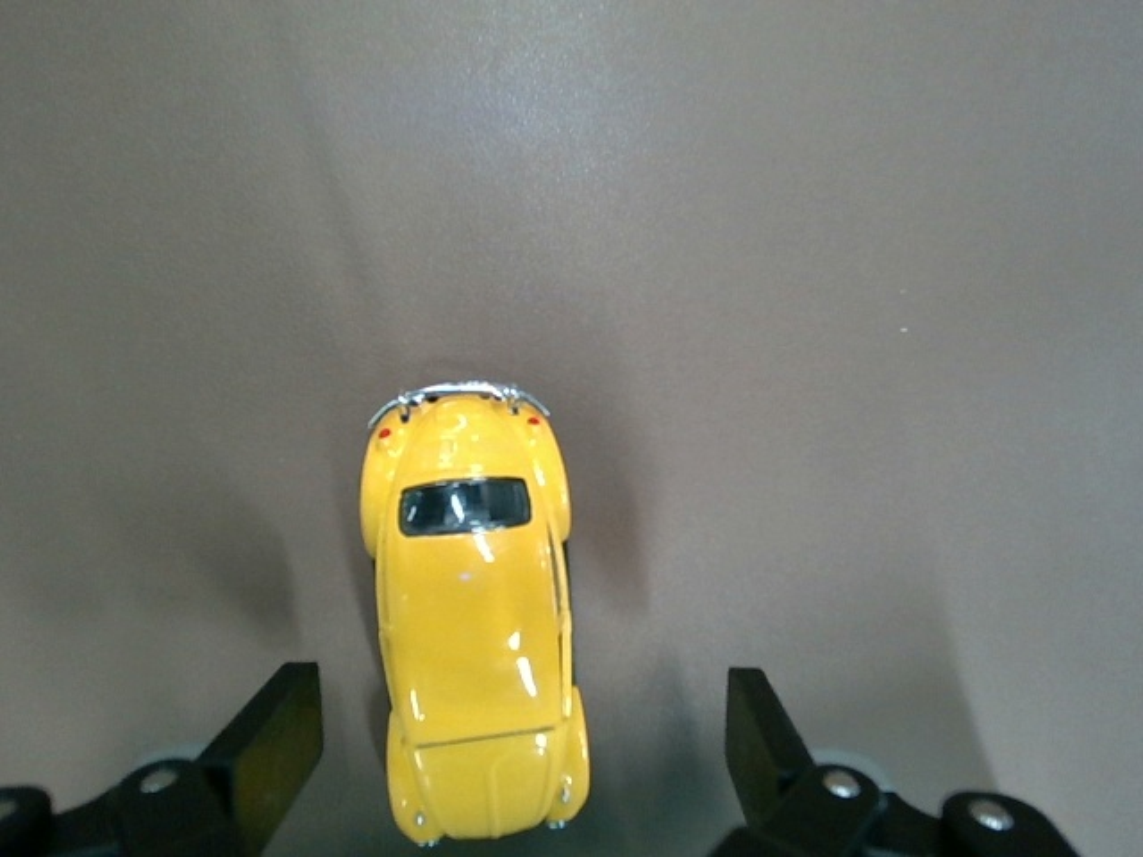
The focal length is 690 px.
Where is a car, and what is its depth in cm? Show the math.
Pixel: (467, 507)
Edge pixels: (379, 619), (568, 600)
Size in the image = √((568 - 379)² + (619 - 600)²) = 190 px
Actual size ≈ 4.1 cm
Distance from the camera = focal length × actual size / size in the image = 690 × 4.1 / 190 = 14.9 cm
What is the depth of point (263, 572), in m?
0.165
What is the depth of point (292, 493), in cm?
16.5
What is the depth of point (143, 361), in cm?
15.6
